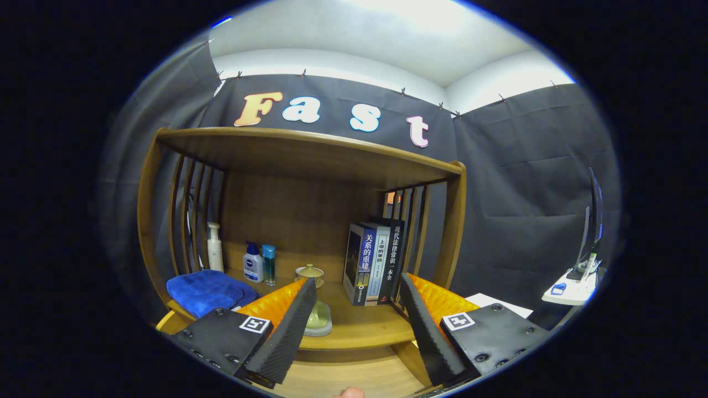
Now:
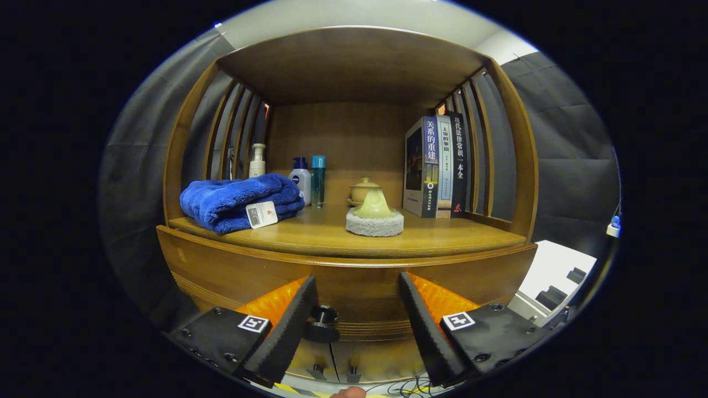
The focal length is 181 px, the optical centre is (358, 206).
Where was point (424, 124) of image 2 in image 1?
[363, 236]
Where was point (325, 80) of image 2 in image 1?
[278, 167]
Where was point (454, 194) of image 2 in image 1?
[381, 291]
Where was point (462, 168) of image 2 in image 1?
[392, 272]
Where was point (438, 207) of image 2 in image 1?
[366, 299]
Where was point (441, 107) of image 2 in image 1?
[391, 193]
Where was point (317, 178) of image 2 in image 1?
[268, 264]
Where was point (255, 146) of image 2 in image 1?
[211, 226]
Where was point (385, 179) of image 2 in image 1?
[328, 262]
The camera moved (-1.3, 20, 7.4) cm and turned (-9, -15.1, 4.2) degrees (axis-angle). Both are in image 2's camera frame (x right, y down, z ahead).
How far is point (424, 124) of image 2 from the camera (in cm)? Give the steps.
Same point in image 1: (363, 236)
Lens distortion: too large to triangulate
Estimated depth ≈ 31.4 cm
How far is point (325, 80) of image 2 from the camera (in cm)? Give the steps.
Same point in image 1: (278, 167)
Lens distortion: too large to triangulate
Estimated depth ≈ 34.5 cm
